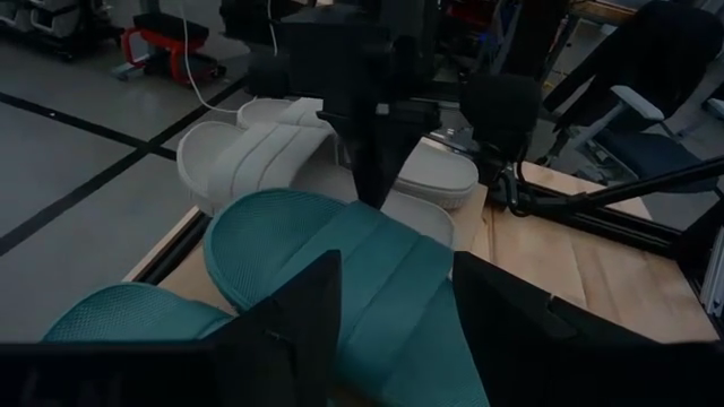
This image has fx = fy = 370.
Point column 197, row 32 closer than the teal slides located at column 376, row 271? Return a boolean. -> False
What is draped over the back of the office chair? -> A dark garment
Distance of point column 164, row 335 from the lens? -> 7.5 inches.
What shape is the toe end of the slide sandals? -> The toe end is rounded.
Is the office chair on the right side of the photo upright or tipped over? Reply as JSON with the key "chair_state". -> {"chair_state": "upright"}
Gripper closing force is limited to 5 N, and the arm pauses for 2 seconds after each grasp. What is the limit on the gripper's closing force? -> The gripper's closing force is limited to 5 N.
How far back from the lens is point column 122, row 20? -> 98.0 inches.
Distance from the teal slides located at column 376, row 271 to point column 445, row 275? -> 1.6 inches.
